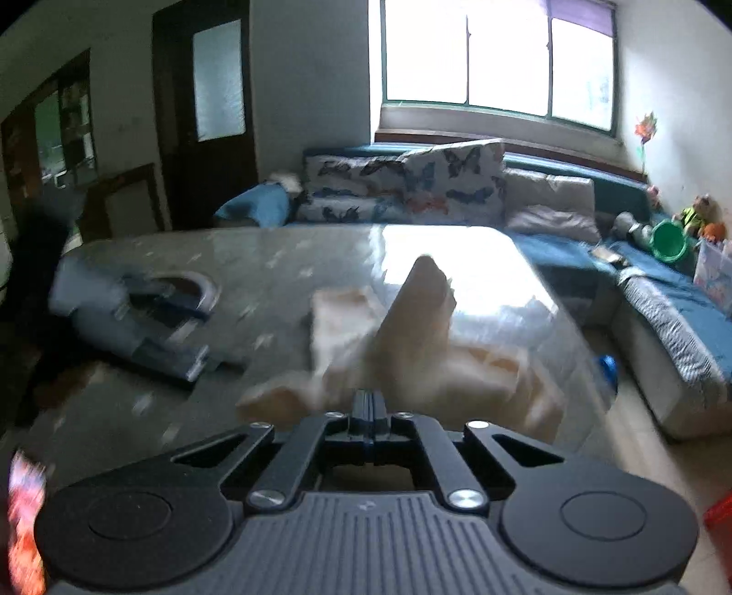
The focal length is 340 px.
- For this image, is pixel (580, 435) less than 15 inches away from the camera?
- yes
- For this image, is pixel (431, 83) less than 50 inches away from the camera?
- no
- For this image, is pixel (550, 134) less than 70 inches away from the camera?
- no
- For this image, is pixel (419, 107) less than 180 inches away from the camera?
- yes
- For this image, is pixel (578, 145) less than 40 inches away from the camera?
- no
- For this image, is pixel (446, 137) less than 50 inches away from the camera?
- no
